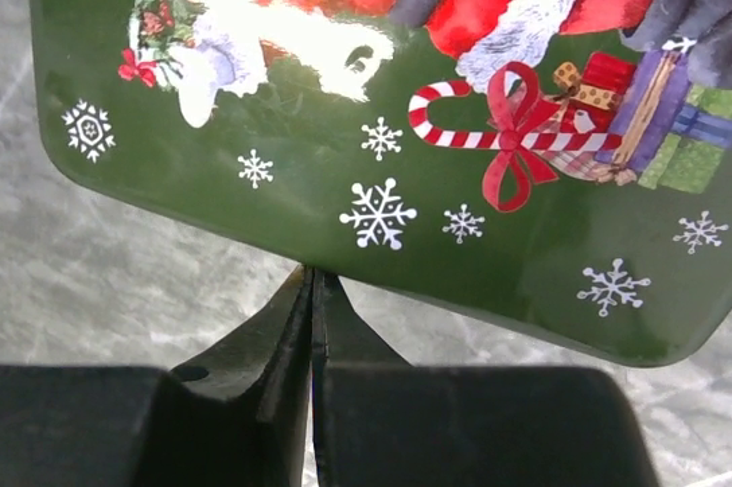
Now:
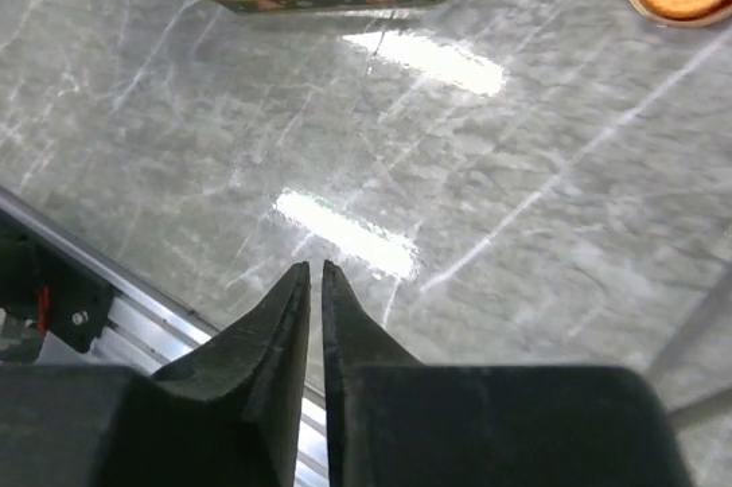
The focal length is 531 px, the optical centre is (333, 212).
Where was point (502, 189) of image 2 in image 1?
[702, 444]
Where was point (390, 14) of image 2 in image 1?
hidden
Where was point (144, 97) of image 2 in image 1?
[15, 161]
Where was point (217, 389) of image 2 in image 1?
on the gripper
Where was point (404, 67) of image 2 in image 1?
hidden
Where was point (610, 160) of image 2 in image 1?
out of view
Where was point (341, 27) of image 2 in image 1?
hidden
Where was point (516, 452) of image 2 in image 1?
on the gripper
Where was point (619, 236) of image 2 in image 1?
out of view
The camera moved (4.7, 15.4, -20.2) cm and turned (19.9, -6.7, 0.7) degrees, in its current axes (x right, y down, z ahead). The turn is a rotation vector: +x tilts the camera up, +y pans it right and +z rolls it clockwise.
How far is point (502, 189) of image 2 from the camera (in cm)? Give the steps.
Match in image 1: (702, 444)
Lens distortion: small
With the camera's turn undone = (702, 444) rotated by (-19.9, 6.7, -0.7) degrees = (936, 758)
Shift in y = 758 - 189 = 569 px
Pixels from centre = 758 - 212 = 546 px
Depth = (focal length * move down - pixels from centre * move ahead) / shift = (531 * 15.4 - 546 * (-20.2)) / 569 = (8177.4 - (-11029.2)) / 569 = 19206.6 / 569 = 33.8 cm
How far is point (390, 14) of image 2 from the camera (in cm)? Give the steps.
Match in image 1: hidden, so can't triangulate
Depth ~ 35.5 cm
